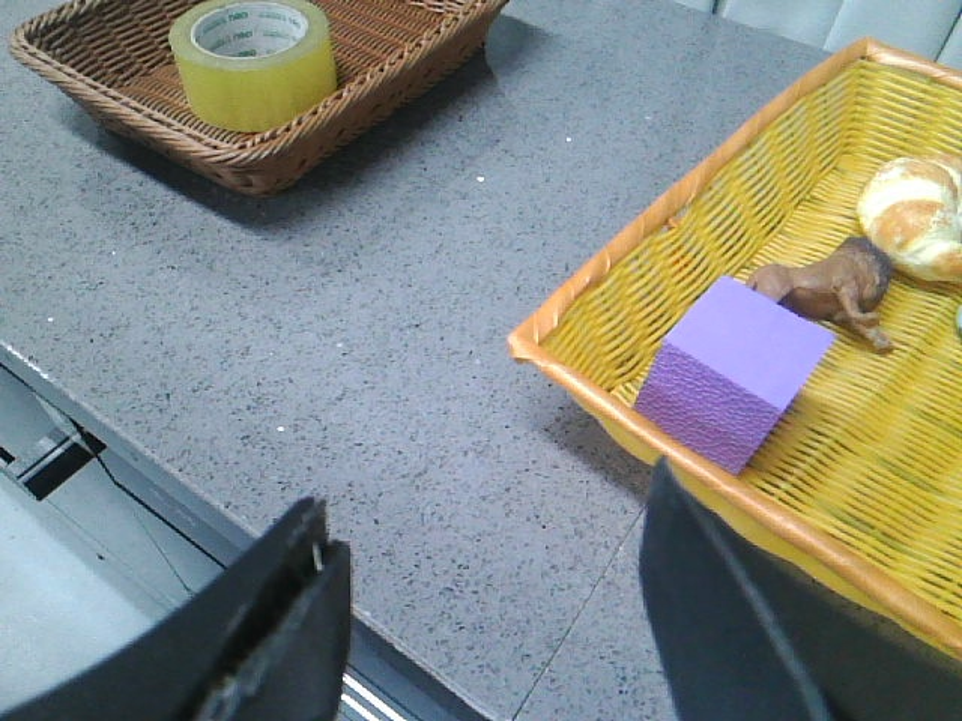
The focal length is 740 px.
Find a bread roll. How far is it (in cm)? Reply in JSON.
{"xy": [910, 202], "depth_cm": 44.2}
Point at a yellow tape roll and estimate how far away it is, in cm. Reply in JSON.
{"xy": [256, 60], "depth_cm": 50.1}
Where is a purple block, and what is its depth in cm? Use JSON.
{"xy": [737, 359], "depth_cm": 33.1}
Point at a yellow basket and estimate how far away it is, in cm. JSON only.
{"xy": [850, 491], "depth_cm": 36.3}
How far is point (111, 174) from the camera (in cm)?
52.1
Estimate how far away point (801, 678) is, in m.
0.065
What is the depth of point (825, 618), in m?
0.076
